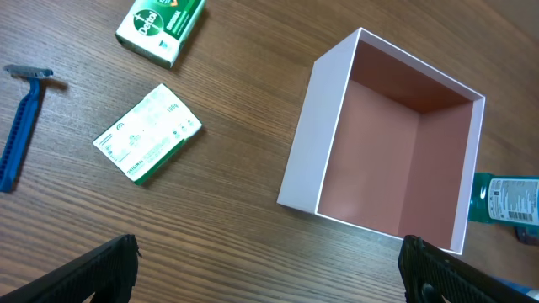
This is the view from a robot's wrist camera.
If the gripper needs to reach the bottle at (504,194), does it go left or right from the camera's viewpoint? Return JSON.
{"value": "right"}

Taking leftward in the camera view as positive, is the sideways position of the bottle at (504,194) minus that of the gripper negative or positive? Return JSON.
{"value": "negative"}

